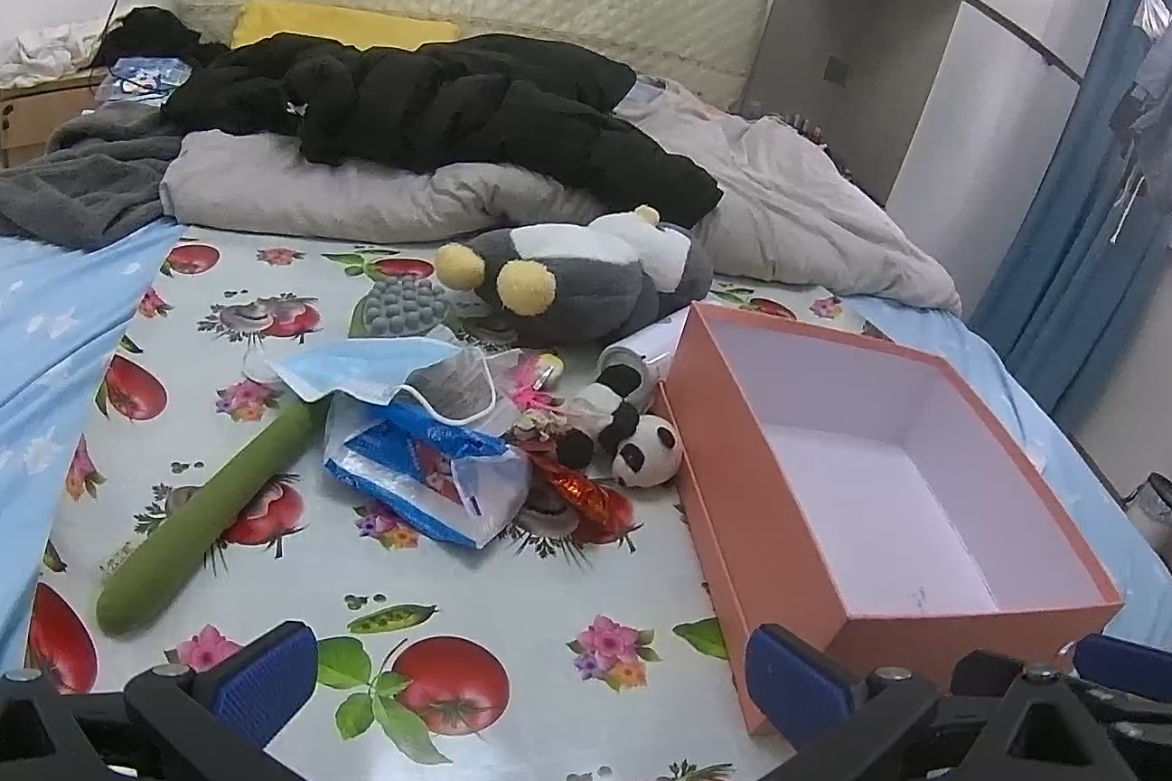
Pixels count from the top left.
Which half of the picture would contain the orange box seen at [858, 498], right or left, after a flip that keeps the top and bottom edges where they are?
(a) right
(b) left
b
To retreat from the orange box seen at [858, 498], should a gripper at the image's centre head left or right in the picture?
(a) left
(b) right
a
